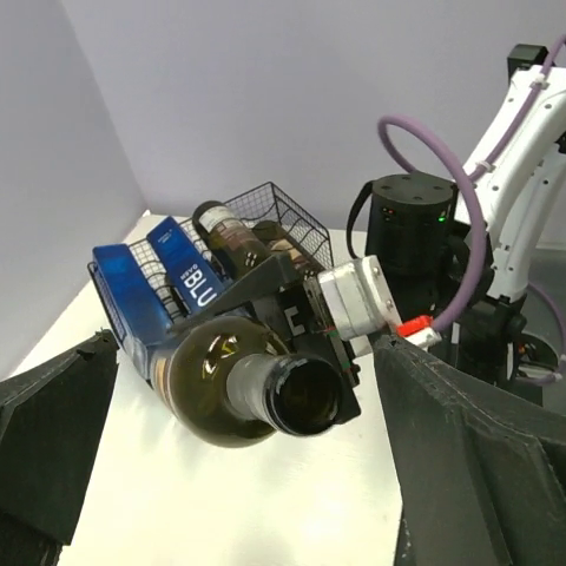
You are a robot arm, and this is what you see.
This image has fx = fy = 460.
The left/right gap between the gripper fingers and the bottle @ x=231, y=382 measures 1.1 centimeters to the left.
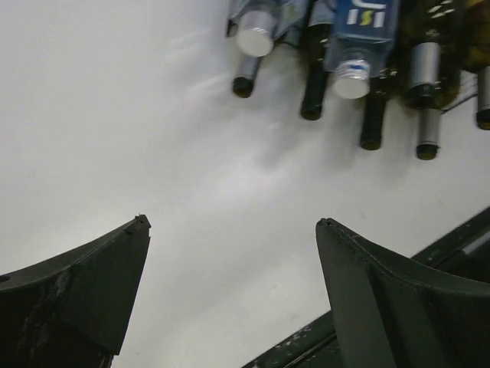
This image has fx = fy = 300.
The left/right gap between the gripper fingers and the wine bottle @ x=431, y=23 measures 20.4 centimeters to the right.
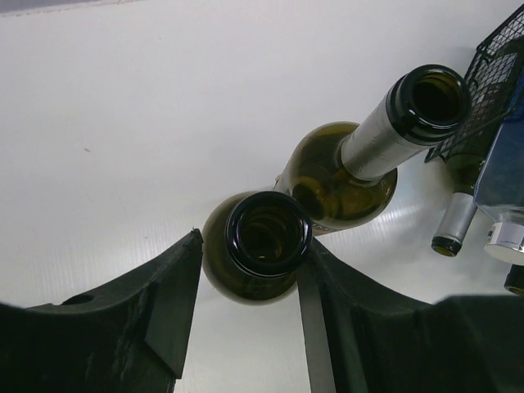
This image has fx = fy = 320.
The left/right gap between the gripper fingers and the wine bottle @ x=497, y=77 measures 27.1 centimeters to the right.
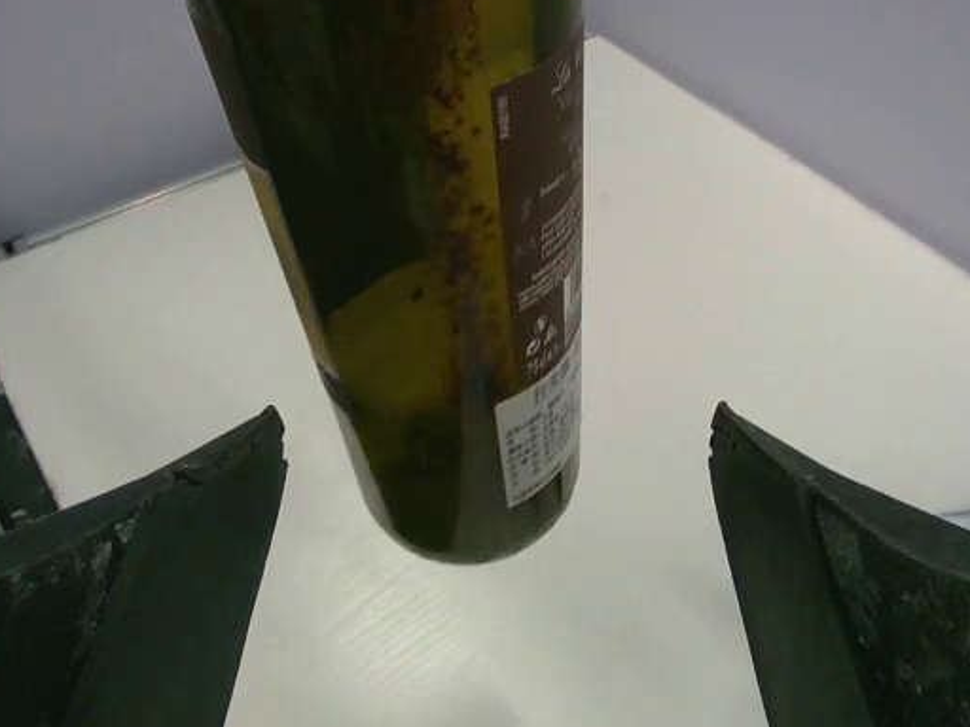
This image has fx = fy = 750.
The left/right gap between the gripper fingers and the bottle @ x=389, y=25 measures 1.3 centimeters to the left.
